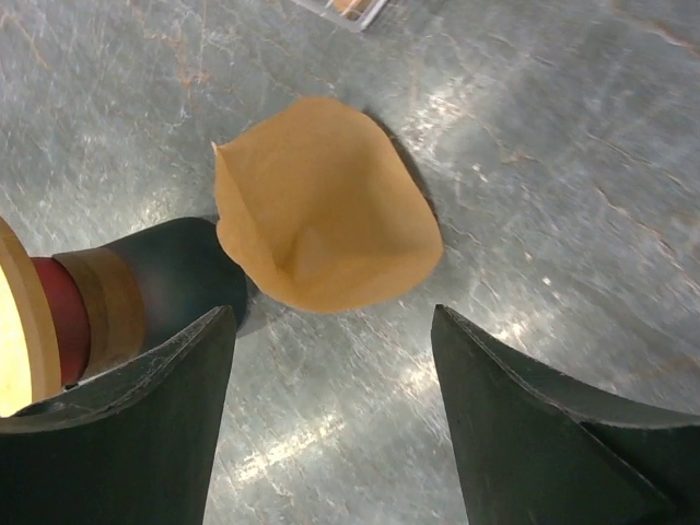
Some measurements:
(1) What distance is point column 130, row 369 from the camera at?
Solution: ~3.7 inches
(2) Could you work out the distance between point column 618, row 185 and point column 633, row 120?
Solution: ~1.0 inches
(3) Judging by depth only, is point column 130, row 216 nearer to the viewer than point column 633, row 120? Answer yes or no.
Solution: no
